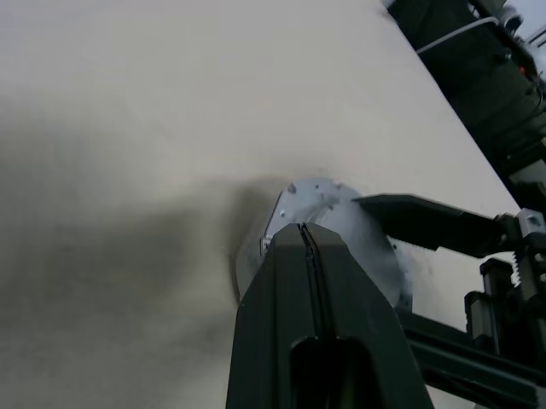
Question: I'm wondering how far the spot at 537,295 is from the spot at 204,333. In m, please.
Answer: 0.129

Question: Tell me if the spot at 406,43 is farther away than the spot at 525,306. Return a boolean.
Answer: True

Question: Please report the distance between the lens and the spot at 160,264. In m, please.
Answer: 0.140

Question: Guess how far the spot at 537,295 is from the lens. In m, please.
Answer: 0.124

Question: Distance to the spot at 289,198 exceeds distance to the spot at 204,333 by how much (m)?
Answer: 0.026

